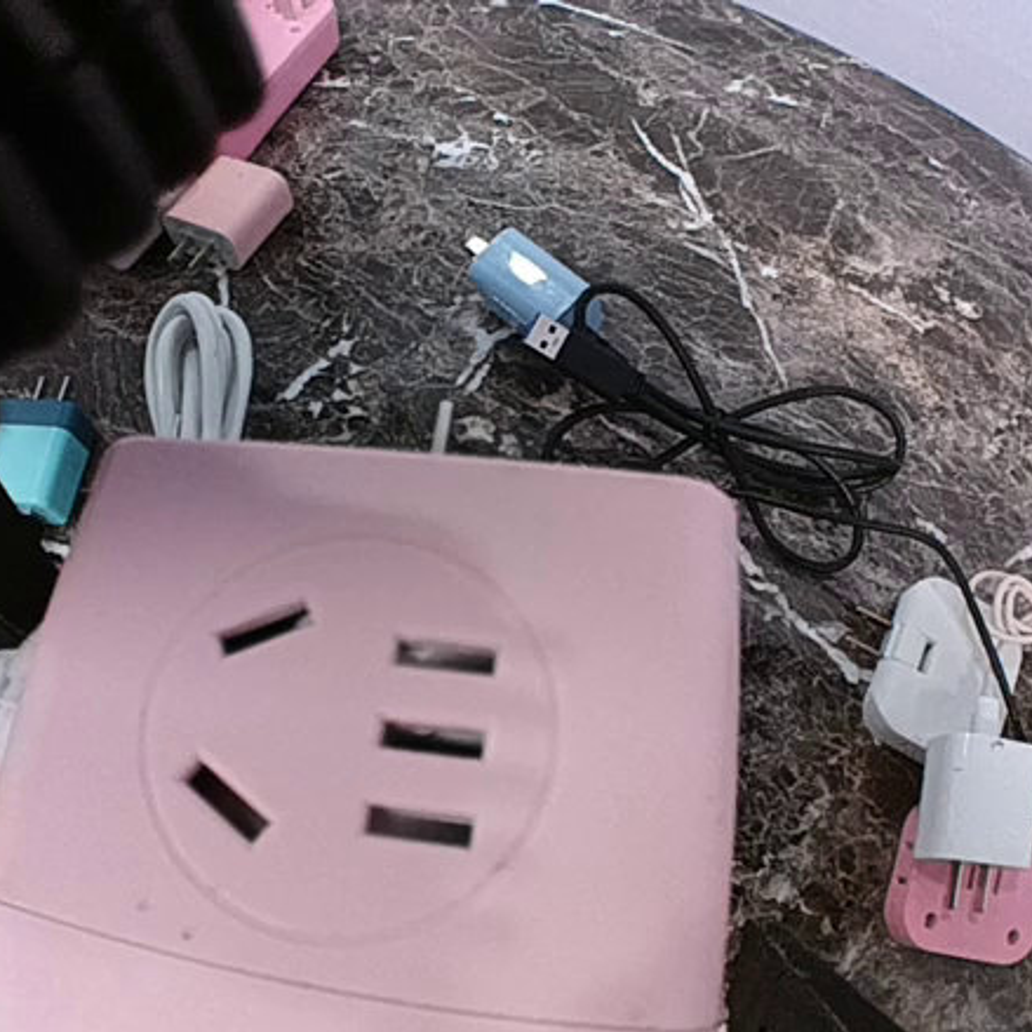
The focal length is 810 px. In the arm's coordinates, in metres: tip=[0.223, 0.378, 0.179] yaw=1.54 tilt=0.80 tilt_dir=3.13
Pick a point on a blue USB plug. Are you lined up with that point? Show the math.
Blue USB plug: pixel (523, 283)
Where the gripper would land if it went straight down: (439, 974)
Offset right in the image ≈ 0.029 m
Offset up in the image ≈ 0.209 m
Image right, in the arm's axes = (cos(yaw), sin(yaw)) = (cos(1.54), sin(1.54)) = (0.031, 1.000)
Image up, in the arm's axes = (-sin(yaw), cos(yaw)) = (-1.000, 0.031)
Move = offset right * image right + offset up * image up = 0.029 * (0.031, 1.000) + 0.209 * (-1.000, 0.031) = (-0.208, 0.035) m
Goal = tip + move = (0.223, 0.378) + (-0.208, 0.035) = (0.015, 0.413) m
Distance to move = sqrt((-0.208)^2 + 0.035^2) = 0.211 m
Lined up (within 0.02 m)? 0.211 >= 0.02, so no
